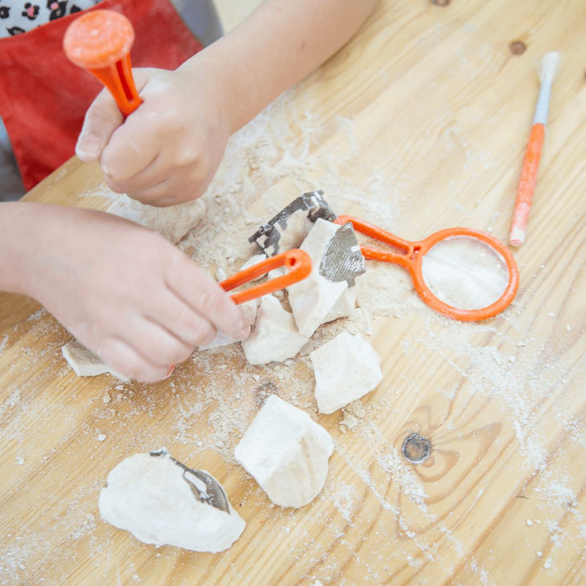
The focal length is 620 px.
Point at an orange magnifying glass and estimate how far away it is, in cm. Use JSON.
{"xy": [450, 268], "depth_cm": 39.4}
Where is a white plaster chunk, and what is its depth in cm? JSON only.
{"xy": [166, 505], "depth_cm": 32.9}
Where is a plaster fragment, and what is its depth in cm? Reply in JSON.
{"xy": [285, 453], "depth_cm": 33.6}
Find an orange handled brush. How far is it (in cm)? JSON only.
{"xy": [533, 151], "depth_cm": 41.3}
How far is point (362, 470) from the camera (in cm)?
35.0
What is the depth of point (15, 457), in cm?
36.1
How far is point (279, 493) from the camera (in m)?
0.338
